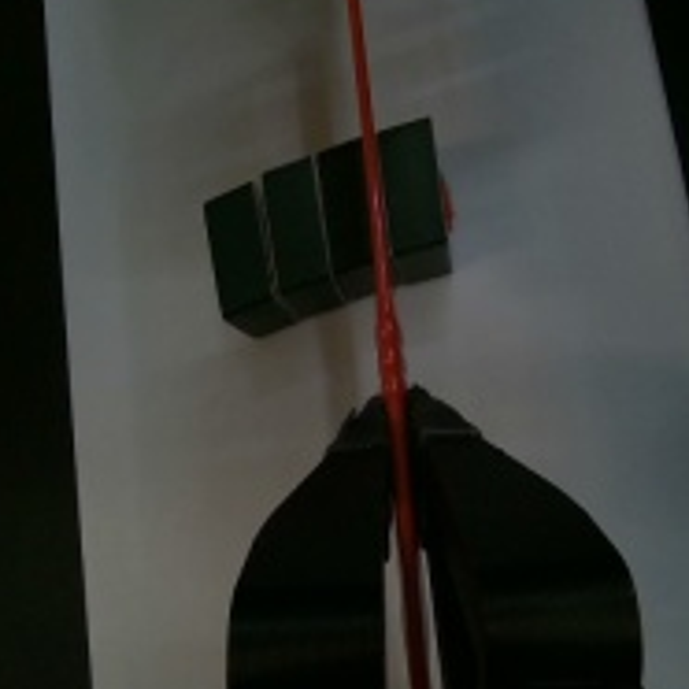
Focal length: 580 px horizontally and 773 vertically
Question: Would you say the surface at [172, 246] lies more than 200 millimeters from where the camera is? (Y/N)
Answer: Y

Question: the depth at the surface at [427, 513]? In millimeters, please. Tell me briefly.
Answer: Depth: 104 millimeters.

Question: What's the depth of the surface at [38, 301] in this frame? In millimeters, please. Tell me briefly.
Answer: Looks like 273 millimeters.

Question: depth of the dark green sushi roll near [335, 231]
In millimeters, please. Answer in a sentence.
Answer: It's about 199 millimeters away.

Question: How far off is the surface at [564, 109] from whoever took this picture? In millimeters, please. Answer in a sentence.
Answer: That's 227 millimeters.

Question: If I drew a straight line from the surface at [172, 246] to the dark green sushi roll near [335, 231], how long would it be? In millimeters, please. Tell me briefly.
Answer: Straight line: 95 millimeters.

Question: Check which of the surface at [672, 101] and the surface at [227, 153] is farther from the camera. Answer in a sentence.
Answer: The more distant is the surface at [227, 153].

